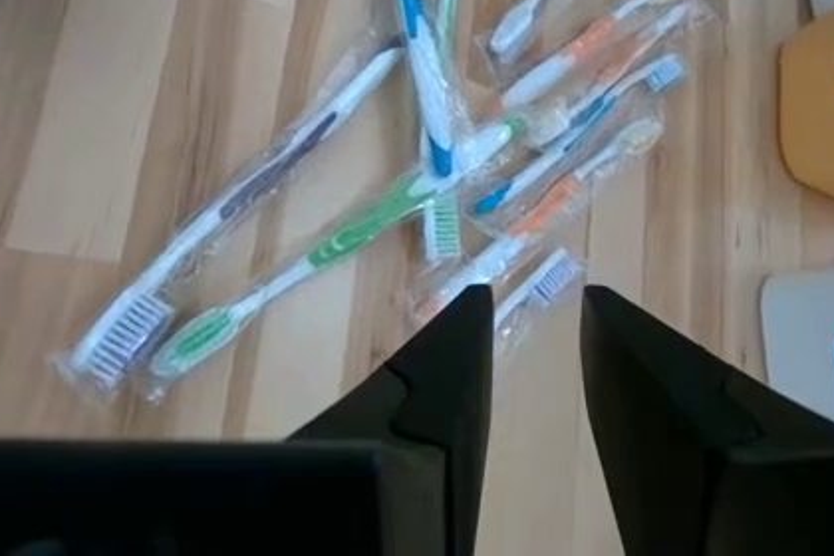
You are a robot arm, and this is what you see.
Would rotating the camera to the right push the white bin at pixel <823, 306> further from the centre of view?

no

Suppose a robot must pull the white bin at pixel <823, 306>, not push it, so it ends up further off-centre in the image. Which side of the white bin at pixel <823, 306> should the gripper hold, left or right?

right

